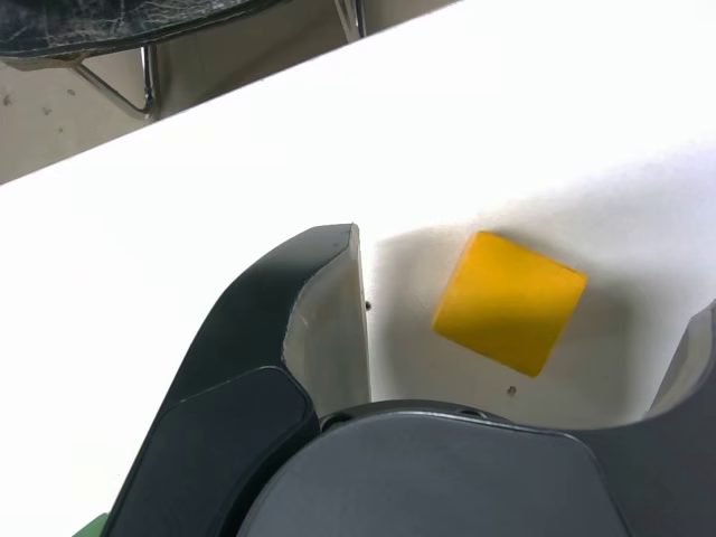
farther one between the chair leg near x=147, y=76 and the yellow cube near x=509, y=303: The chair leg.
